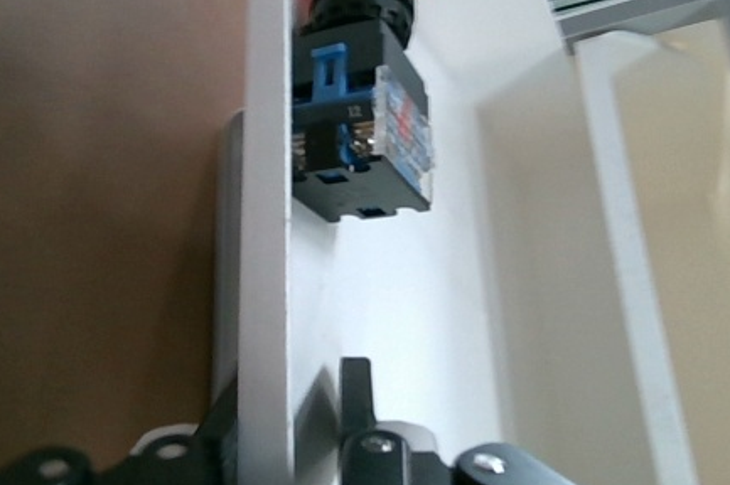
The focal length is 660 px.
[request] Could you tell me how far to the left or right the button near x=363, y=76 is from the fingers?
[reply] Right: 1.5 centimetres
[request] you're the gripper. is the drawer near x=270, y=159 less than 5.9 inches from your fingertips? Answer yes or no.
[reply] Yes
